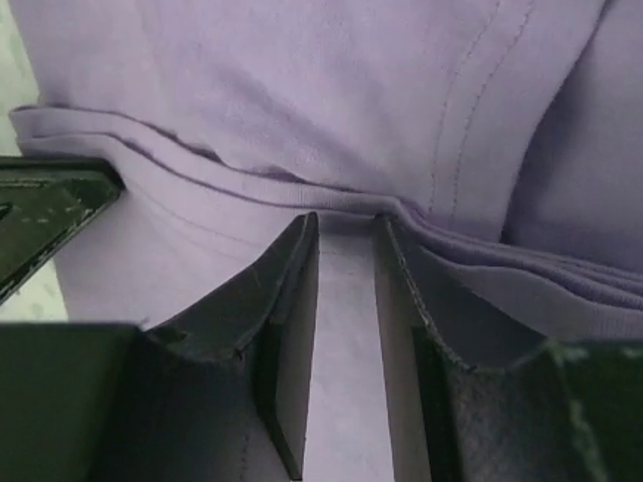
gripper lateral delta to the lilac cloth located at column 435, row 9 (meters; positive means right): 0.020
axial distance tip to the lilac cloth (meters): 0.022
